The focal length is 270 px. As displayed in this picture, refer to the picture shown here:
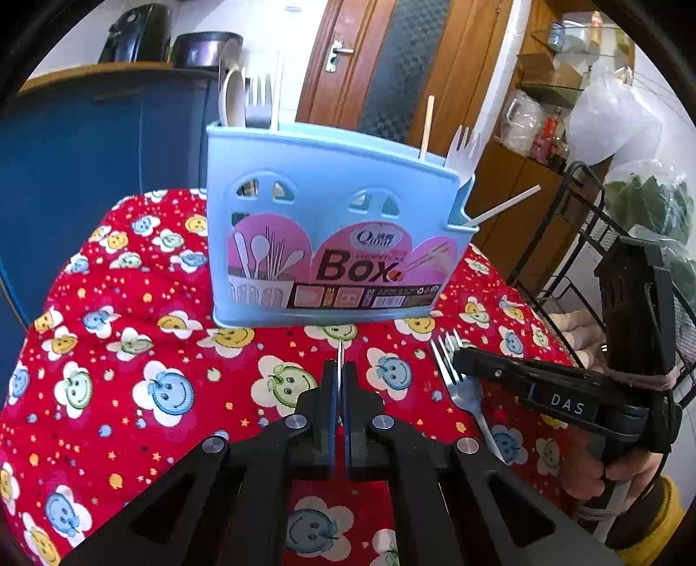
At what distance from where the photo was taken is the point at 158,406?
11.8cm

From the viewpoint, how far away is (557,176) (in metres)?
0.612

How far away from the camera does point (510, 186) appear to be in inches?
33.38

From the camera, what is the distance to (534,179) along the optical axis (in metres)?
0.716

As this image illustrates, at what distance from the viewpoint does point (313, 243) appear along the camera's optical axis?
0.150 m

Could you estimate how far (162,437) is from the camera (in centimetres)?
11.0

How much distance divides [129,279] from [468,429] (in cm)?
30.5

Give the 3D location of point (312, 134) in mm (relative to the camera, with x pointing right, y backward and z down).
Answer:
(-21, -162, -114)

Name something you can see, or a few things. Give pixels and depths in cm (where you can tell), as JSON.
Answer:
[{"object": "red flowered desk", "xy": [131, 348], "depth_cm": 13.8}, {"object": "blue utensil box", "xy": [331, 244], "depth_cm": 15.1}, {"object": "metal fork", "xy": [339, 355]}]

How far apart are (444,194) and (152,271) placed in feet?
0.813

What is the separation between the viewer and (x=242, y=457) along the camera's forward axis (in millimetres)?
67

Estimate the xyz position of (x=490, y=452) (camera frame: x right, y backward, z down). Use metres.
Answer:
(0.043, -0.061, 0.045)

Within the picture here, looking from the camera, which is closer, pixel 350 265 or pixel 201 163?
pixel 350 265

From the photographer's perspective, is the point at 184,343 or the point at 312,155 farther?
the point at 184,343

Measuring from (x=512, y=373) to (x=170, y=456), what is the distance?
0.677ft

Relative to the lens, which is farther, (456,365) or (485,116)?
(485,116)

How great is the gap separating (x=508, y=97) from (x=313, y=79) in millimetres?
924

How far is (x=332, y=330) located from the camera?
0.620ft
